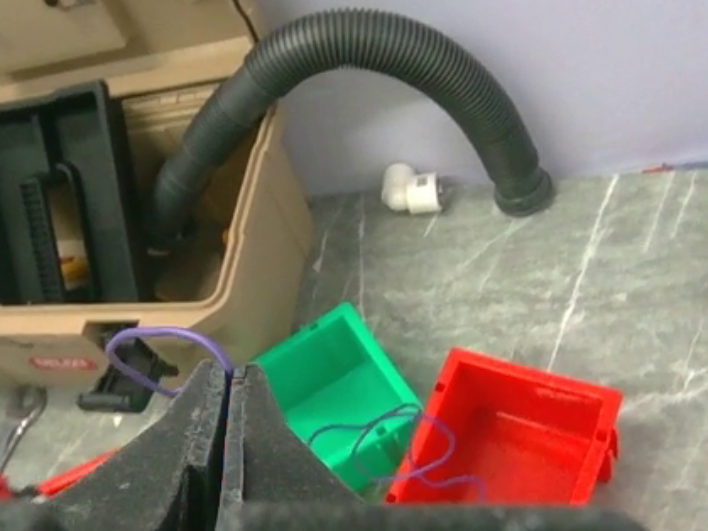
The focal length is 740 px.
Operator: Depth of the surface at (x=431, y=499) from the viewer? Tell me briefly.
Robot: The surface at (x=431, y=499) is at a depth of 563 mm.
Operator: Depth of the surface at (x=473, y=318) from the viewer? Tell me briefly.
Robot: The surface at (x=473, y=318) is at a depth of 660 mm.
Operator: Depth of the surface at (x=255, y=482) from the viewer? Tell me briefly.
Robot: The surface at (x=255, y=482) is at a depth of 83 mm.
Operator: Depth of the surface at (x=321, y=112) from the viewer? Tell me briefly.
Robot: The surface at (x=321, y=112) is at a depth of 707 mm.
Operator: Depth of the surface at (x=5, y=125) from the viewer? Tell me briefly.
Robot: The surface at (x=5, y=125) is at a depth of 699 mm.
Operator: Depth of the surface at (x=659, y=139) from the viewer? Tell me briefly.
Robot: The surface at (x=659, y=139) is at a depth of 688 mm.
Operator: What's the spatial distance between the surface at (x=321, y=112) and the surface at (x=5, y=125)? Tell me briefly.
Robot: The straight-line distance between the surface at (x=321, y=112) and the surface at (x=5, y=125) is 316 mm.
